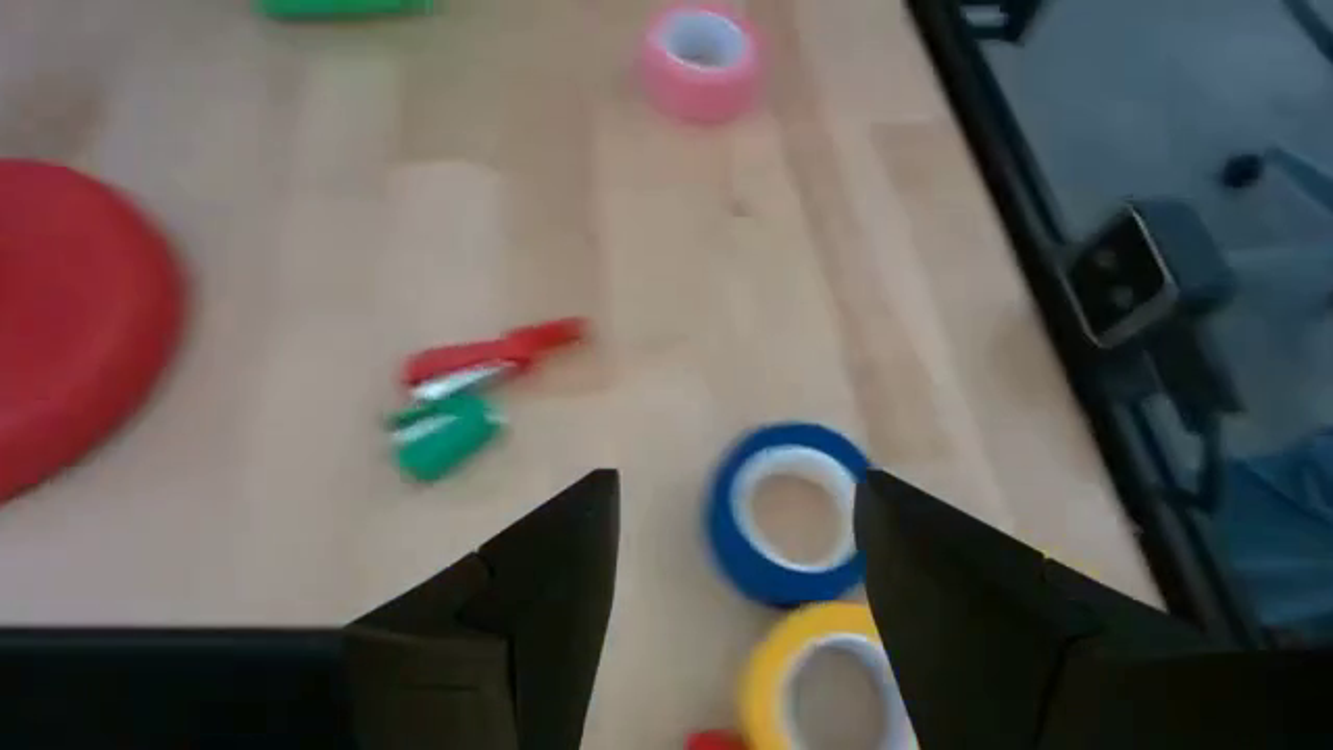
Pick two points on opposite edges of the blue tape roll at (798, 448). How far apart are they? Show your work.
Actual size ≈ 6.4 cm
Edges: (781, 605), (792, 424)
Size in the image = sqrt((792 - 781)^2 + (605 - 424)^2) = 181 px
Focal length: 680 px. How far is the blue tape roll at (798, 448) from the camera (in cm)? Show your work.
Depth = focal length * actual size / size in the image = 680 * 6.4 / 181 = 24.0 cm
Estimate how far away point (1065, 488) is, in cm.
26.9
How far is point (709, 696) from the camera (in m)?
0.228
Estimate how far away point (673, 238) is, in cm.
31.4
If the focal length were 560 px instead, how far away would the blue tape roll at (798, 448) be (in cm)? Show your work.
Depth = focal length * actual size / size in the image = 560 * 6.4 / 181 = 19.8 cm
